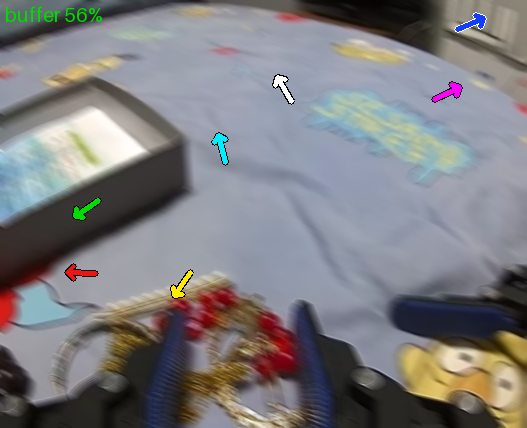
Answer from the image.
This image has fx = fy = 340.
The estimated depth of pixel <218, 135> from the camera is 26.3 cm.
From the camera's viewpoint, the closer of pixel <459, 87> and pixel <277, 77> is pixel <277, 77>.
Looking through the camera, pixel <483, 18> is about 97.2 cm away.
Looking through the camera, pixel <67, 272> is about 15.7 cm away.
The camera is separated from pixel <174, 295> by 14.5 cm.
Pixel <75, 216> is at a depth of 16.1 cm.
